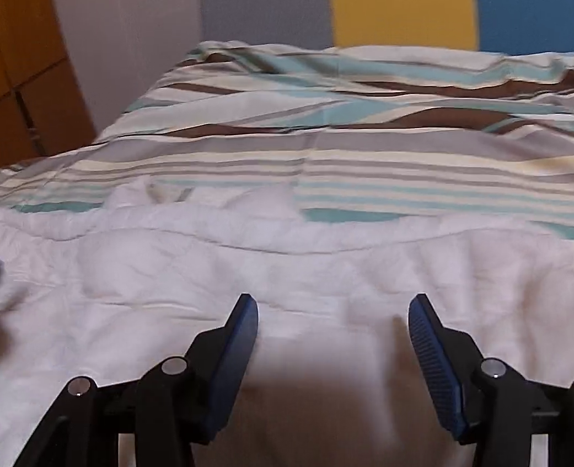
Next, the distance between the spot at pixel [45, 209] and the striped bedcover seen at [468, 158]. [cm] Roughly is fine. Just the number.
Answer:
52
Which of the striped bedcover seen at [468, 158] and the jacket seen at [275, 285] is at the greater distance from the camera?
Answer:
striped bedcover
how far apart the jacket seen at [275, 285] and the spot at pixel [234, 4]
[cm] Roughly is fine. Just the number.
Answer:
92
